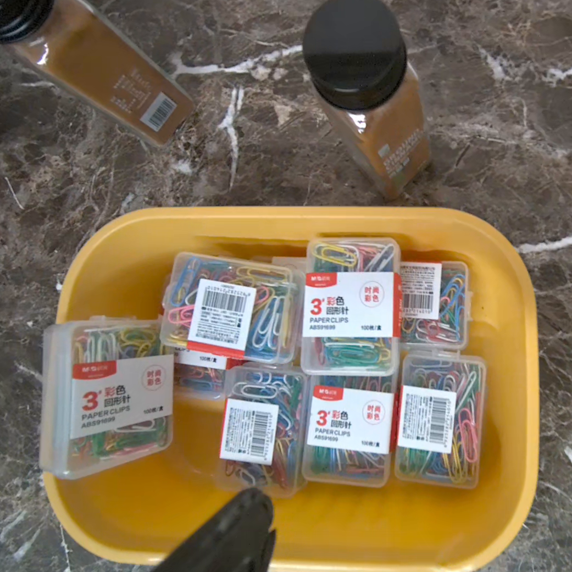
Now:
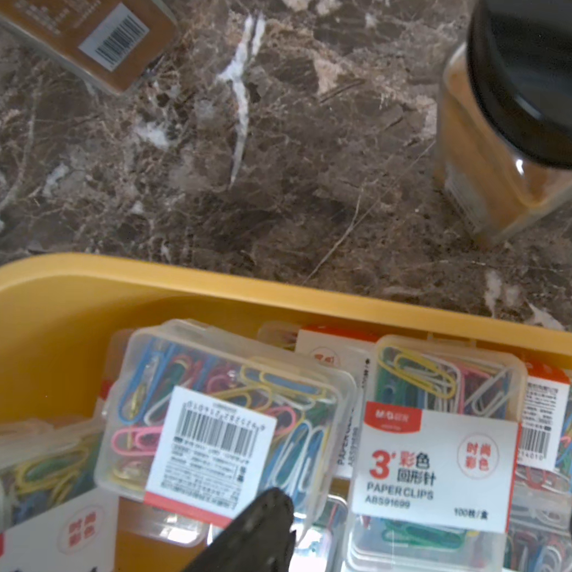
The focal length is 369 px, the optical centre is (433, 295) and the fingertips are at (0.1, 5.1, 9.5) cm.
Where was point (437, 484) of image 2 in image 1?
[349, 313]
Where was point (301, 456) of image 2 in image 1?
[273, 314]
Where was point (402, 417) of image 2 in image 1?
[326, 278]
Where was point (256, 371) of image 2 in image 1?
[245, 270]
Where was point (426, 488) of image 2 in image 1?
[343, 316]
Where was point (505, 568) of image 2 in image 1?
[416, 388]
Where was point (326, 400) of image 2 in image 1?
[286, 282]
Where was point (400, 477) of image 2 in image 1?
[328, 312]
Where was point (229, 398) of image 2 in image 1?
[230, 282]
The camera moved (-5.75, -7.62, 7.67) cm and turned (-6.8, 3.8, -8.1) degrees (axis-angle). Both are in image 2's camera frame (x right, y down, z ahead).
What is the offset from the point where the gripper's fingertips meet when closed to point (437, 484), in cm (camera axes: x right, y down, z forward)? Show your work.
Same point in image 1: (349, 313)
Lens distortion: small
Without the rotation = (349, 313) rotated by (6.8, -3.8, 8.1) degrees = (324, 255)
Parallax in y = 255 − 484 = -229 px
Pixels from centre = 255 − 295 = -40 px
Depth = (focal length × move down − pixels from centre × move ahead) ÷ parallax = (369 × (-7.62) − (-40) × 7.67) ÷ (-229) = (-2811.78 − (-306.8)) ÷ (-229) = -2504.98 ÷ (-229) = 10.9 cm
Right of the camera ≈ 0.1 cm
Down from the camera ≈ 5.2 cm
From the fingertips = (right, down, depth) − fingertips = (0.1, 5.2, 10.9) − (0.1, 5.1, 9.5) = (0.0, 0.1, 1.4) cm
Between the fingers? maybe
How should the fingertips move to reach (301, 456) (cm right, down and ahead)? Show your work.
Same point in image 1: (273, 314)
Lens distortion: small
Without the rotation = (273, 314) rotated by (6.8, -3.8, 8.1) degrees = (244, 245)
Parallax in y = 245 − 456 = -211 px
Pixels from centre = 245 − 295 = -50 px
Depth = (focal length × move down − pixels from centre × move ahead) ÷ parallax = (369 × (-7.62) − (-50) × 7.67) ÷ (-211) = (-2811.78 − (-383.5)) ÷ (-211) = -2428.28 ÷ (-211) = 11.5 cm
Right of the camera ≈ -4.1 cm
Down from the camera ≈ 4.7 cm
From the fingertips = (right, down, depth) − fingertips = (-4.1, 4.7, 11.5) − (0.1, 5.1, 9.5) = (-4.2, -0.4, 2.0) cm
Between the fingers? no
